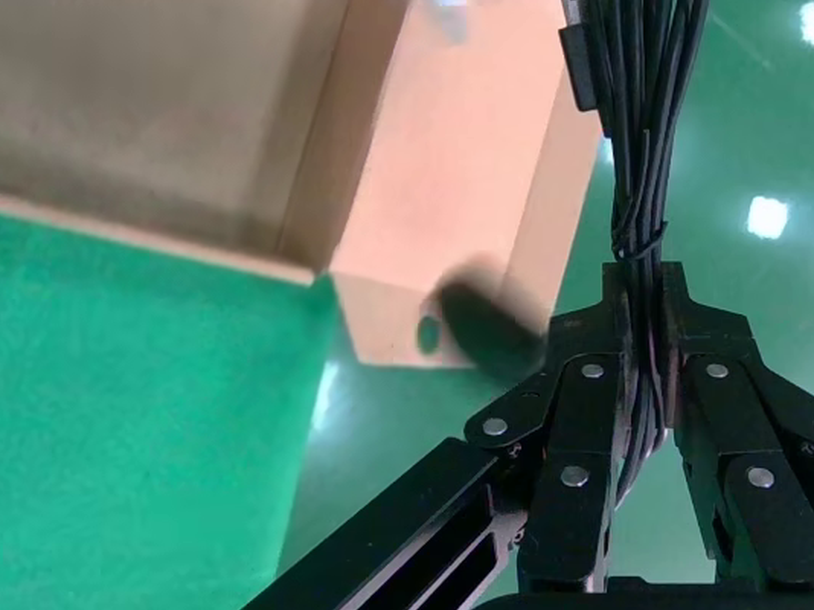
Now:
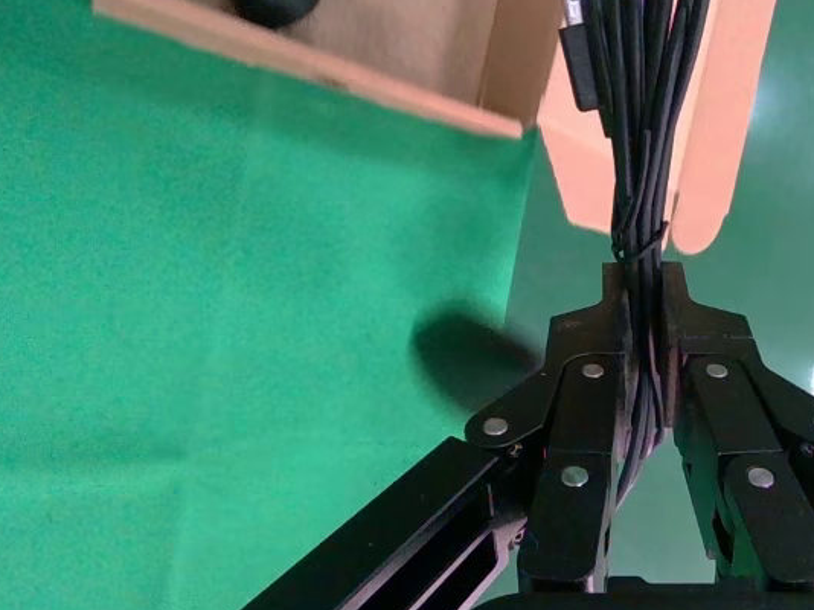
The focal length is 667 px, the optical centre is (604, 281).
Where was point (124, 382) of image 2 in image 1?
out of view
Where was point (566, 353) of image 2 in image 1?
on the gripper
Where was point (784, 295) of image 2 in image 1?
hidden
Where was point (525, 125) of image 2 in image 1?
[316, 274]
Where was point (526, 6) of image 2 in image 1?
[330, 153]
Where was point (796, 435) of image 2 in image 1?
on the gripper
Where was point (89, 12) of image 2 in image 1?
out of view
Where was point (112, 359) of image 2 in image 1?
out of view
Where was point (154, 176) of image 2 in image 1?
out of view
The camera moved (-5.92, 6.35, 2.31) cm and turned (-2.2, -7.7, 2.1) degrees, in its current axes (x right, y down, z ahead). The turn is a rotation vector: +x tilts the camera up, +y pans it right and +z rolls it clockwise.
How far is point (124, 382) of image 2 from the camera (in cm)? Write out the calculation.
In image 1: out of view, so can't triangulate
Estimated depth ≈ 27.6 cm
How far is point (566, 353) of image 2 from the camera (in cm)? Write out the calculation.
In image 1: it moves with the camera, so can't triangulate
Estimated depth ≈ 12.2 cm
